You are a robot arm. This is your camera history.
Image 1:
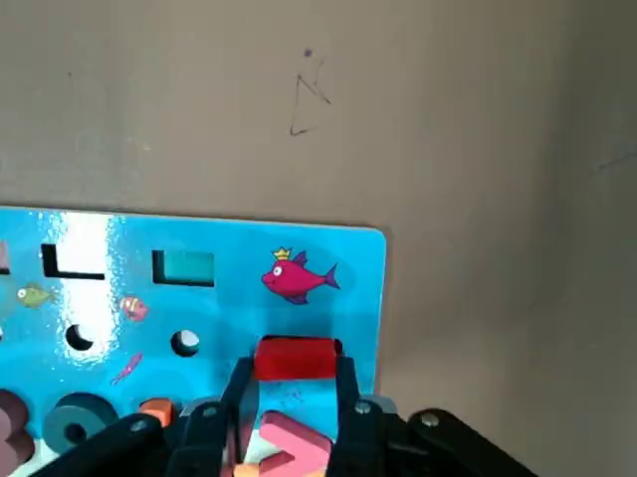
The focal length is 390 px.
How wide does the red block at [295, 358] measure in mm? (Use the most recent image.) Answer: 17
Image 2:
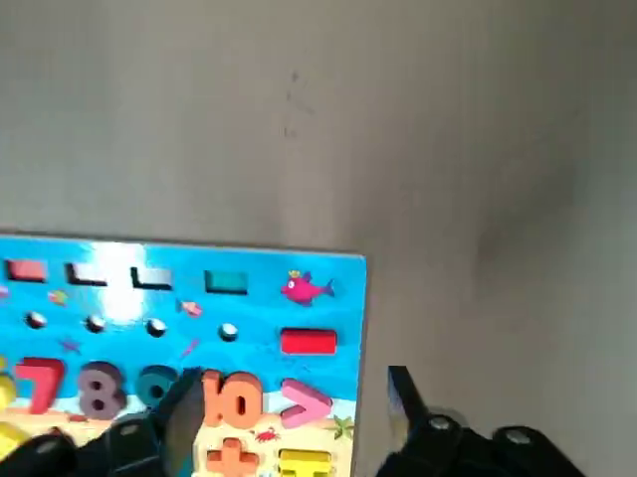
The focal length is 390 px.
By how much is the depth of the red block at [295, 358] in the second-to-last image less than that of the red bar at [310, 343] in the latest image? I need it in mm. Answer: 78
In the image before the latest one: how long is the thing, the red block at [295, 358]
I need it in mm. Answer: 33
